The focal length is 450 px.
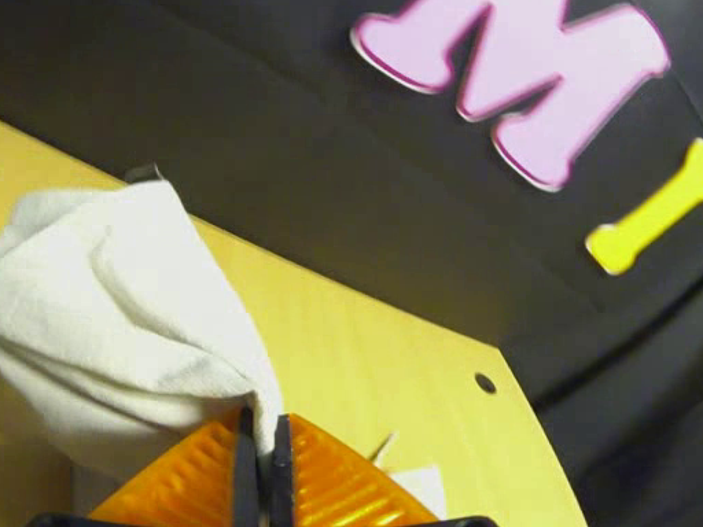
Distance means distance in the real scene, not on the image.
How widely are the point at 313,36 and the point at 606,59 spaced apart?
0.330 meters

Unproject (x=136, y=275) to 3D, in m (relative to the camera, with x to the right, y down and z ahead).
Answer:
(-0.068, 0.005, 0.128)

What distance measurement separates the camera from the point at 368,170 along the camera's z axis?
483mm

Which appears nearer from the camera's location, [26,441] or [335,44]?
[26,441]

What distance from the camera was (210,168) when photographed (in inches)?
18.83

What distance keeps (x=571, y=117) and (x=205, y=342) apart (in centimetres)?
48.1

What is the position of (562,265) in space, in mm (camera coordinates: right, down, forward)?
(331, 11, 633)

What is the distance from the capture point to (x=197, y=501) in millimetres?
82

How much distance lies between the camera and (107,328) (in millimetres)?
119

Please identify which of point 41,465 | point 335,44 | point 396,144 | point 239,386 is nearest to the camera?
point 239,386

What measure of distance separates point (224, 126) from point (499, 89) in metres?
0.296

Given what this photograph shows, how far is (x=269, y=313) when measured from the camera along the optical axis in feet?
1.664

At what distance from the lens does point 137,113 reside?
41.2 cm

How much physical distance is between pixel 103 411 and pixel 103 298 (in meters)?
0.043

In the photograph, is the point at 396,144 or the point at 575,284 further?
the point at 575,284

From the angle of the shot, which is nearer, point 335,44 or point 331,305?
point 335,44

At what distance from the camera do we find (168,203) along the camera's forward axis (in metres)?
0.146

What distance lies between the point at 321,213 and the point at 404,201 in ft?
0.333

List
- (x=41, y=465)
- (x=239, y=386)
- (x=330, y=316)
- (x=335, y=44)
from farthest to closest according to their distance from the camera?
(x=330, y=316) > (x=335, y=44) > (x=41, y=465) > (x=239, y=386)

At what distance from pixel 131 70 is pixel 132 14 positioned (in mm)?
72

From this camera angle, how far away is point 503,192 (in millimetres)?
513

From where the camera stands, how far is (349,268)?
2.008 feet

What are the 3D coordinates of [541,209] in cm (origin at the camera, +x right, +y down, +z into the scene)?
(25.5, -7.4, 54.2)
